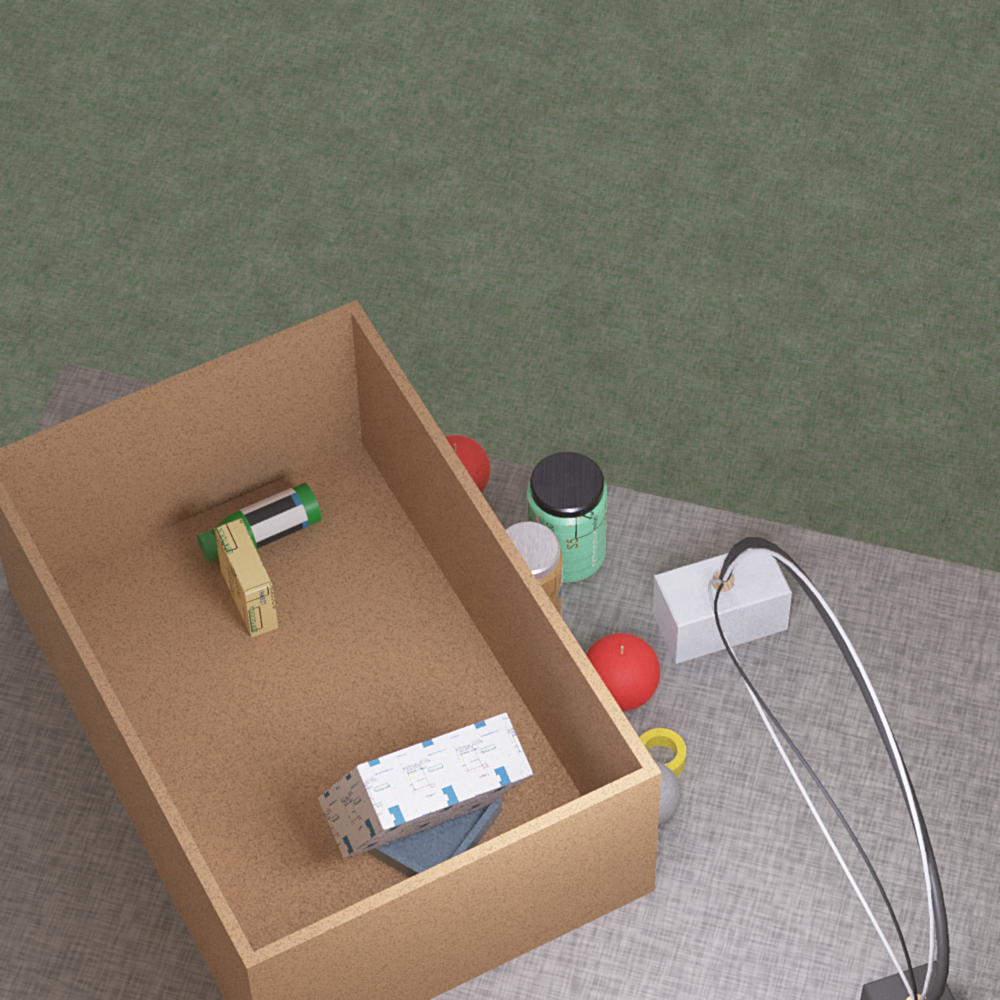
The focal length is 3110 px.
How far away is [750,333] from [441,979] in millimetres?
1526

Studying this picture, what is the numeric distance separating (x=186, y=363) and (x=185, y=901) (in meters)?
1.424

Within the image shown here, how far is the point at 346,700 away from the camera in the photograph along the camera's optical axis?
3017 millimetres

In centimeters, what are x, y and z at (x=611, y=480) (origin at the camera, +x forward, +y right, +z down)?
(400.4, 14.4, -2.5)

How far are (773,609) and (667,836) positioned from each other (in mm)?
252

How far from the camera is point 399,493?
10.276 feet

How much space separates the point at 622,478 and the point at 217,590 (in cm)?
102.0

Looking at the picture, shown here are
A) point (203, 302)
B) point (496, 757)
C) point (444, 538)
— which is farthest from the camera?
point (203, 302)

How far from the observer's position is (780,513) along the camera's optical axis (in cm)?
397.1

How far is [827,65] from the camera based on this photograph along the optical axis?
4.413 meters

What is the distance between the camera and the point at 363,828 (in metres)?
2.802

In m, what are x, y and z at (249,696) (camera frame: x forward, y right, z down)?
(3.021, -0.243, 0.191)

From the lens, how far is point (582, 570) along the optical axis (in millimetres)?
3078

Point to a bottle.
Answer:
(269, 519)

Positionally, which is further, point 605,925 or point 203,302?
point 203,302

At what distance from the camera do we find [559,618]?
110.64 inches

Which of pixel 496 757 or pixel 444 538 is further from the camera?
pixel 444 538

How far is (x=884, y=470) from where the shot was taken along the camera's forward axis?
400.8 cm
